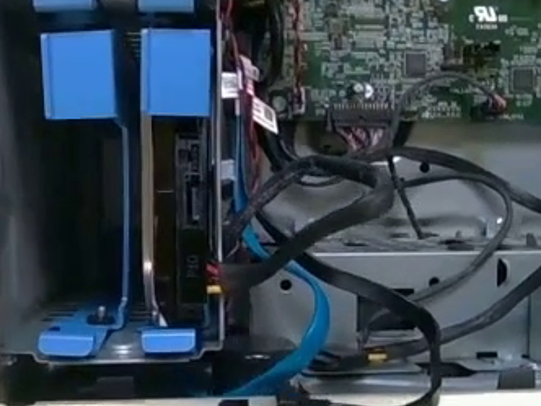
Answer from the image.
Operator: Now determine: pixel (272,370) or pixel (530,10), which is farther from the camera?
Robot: pixel (530,10)
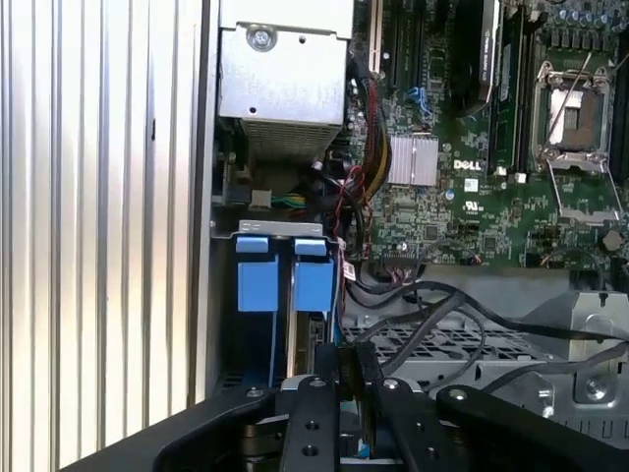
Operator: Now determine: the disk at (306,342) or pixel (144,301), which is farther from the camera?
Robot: pixel (144,301)
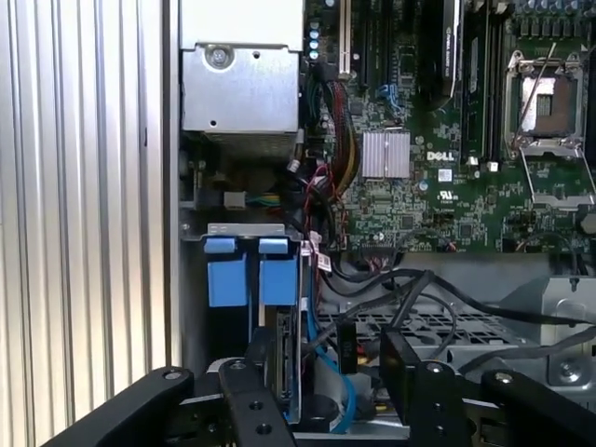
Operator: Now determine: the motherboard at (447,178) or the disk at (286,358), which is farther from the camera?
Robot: the motherboard
